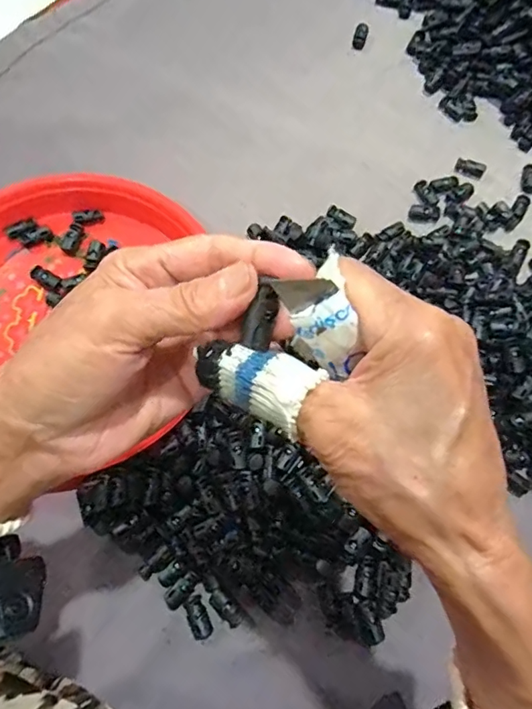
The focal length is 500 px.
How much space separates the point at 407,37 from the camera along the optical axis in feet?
1.772

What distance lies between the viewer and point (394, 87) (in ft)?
1.721

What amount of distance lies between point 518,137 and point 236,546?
18.56 inches

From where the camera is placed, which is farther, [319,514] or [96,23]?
[96,23]

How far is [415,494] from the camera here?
0.152 m

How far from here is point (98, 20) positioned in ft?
1.756

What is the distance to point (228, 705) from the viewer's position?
0.337 meters

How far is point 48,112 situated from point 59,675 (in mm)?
496

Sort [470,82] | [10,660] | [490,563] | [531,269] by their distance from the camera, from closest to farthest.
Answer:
[490,563], [10,660], [531,269], [470,82]

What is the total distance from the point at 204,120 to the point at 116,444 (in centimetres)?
43.0

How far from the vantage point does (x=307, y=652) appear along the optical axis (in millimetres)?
347

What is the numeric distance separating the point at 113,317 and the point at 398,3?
0.574 metres

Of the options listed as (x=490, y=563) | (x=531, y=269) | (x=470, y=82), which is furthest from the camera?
(x=470, y=82)

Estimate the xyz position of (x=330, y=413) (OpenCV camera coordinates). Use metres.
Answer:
(0.021, 0.019, 0.160)

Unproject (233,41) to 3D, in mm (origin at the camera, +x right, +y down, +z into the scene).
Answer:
(-35, -335, 537)

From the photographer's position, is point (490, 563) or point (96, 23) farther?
point (96, 23)

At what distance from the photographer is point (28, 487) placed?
20.4 cm

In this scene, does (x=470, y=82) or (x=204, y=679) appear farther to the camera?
(x=470, y=82)

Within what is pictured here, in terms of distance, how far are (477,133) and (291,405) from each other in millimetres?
467

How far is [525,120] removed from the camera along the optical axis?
50.1 cm

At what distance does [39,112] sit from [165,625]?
0.486 meters

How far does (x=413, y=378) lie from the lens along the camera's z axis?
0.517 ft

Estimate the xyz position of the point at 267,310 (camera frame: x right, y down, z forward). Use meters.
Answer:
(0.000, -0.016, 0.179)
